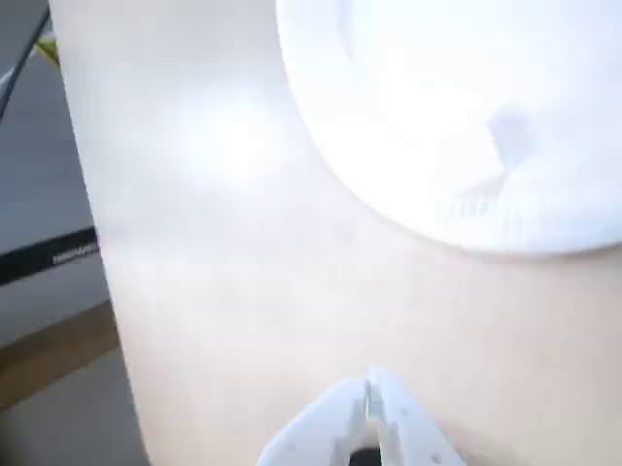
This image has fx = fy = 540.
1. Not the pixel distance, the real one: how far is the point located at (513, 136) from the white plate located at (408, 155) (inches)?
1.8
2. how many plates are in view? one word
One
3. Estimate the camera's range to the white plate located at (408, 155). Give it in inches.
8.4
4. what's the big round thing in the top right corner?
a white plate
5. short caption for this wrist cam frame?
Overexposed view of gripper above a pale tabletop
